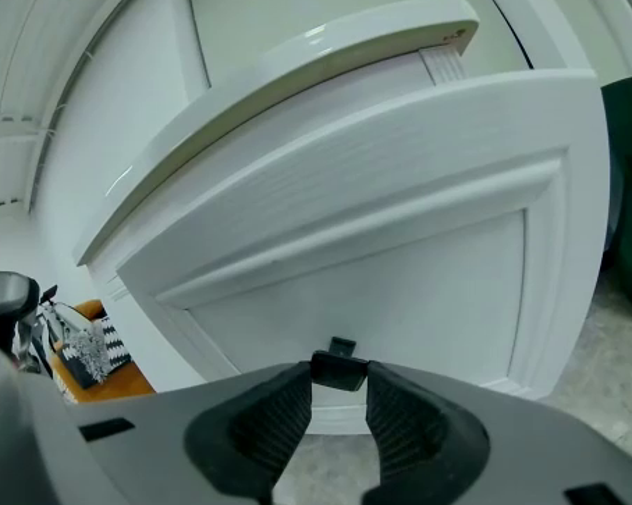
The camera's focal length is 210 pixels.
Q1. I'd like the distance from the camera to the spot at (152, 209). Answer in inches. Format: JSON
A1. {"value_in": 13.4}

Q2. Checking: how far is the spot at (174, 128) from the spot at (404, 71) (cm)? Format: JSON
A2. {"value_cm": 30.5}

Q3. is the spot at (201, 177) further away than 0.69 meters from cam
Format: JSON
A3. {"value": false}

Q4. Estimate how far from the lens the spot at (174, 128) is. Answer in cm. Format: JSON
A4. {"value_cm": 24.6}

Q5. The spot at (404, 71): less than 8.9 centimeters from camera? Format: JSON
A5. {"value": false}

